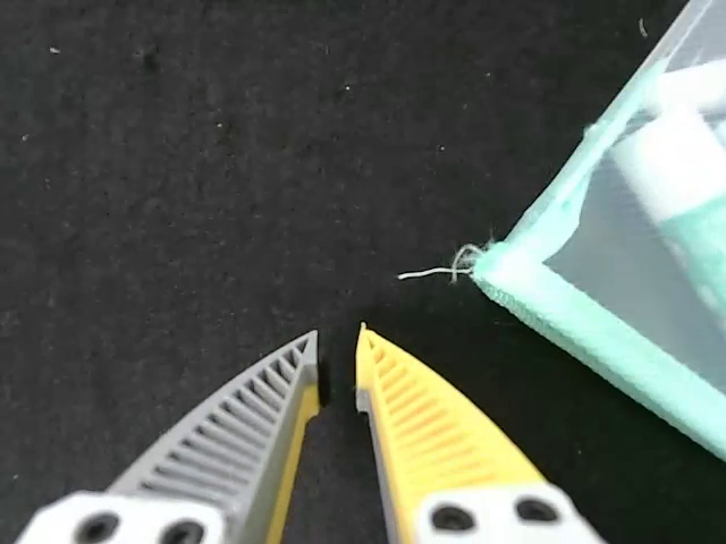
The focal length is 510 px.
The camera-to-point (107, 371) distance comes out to 14.6 cm.
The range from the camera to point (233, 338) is 14.3 cm.
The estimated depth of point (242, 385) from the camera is 10.5 cm.
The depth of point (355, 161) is 14.4 cm.
